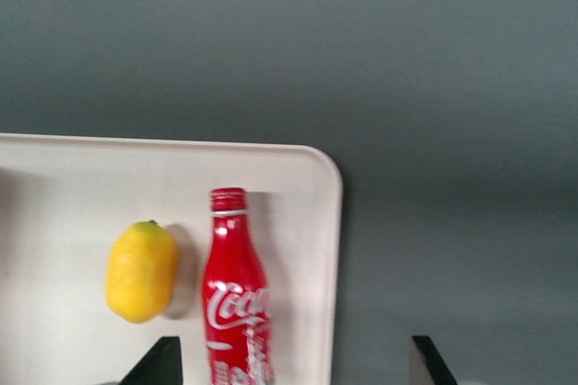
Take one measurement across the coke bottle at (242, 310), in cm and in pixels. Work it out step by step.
True span ~ 4.8 cm
Endpoints: (204, 313), (268, 309)
Span in the image = sqrt((268 - 204)**2 + (313 - 309)**2) = 64 px
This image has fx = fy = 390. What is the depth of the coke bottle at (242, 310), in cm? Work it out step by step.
Depth = focal length * true span / span in the image = 390 * 4.8 / 64 = 29.2 cm
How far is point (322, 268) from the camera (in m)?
0.33
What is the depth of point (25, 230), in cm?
35.9
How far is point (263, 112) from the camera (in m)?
0.33
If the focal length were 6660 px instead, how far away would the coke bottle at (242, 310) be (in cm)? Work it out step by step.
Depth = focal length * true span / span in the image = 6660 * 4.8 / 64 = 499.5 cm
